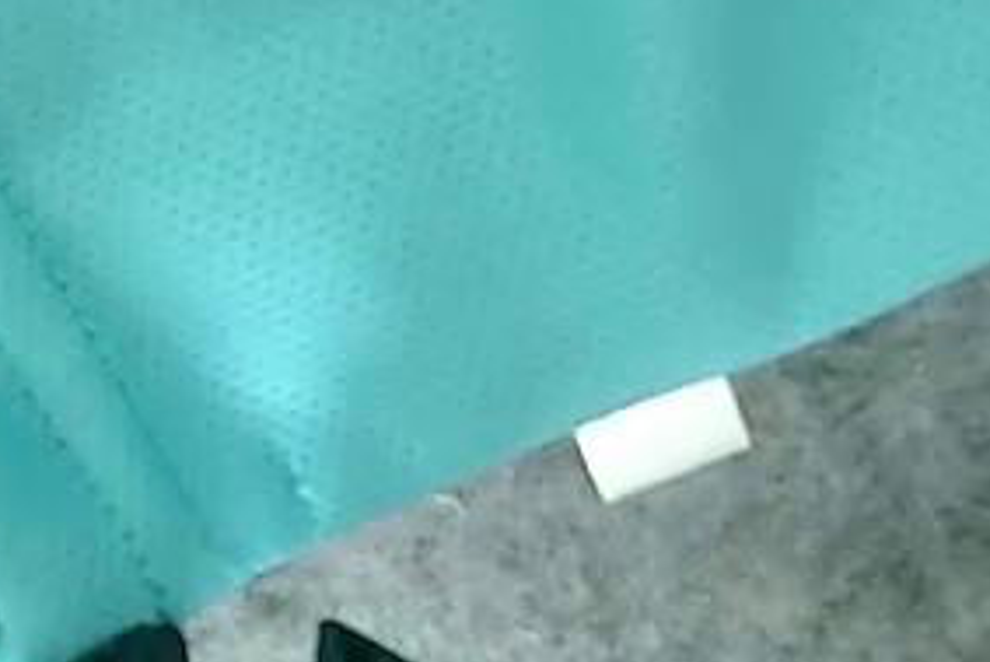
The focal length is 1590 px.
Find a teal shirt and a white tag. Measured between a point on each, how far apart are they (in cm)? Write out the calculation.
Teal shirt: at (327, 22), depth ~ 12.2 cm
White tag: at (662, 439), depth ~ 14.1 cm
Difference in the image plane ~ 4.5 cm
Depth difference = 14.1 - 12.2 = 1.9 cm
Straight-line distance = sqrt(difference in the image plane**2 + depth difference**2) = sqrt(4.5**2 + 1.9**2) = 4.9 cm
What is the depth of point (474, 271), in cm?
13.2
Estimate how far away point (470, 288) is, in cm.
13.3
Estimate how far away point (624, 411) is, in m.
0.139
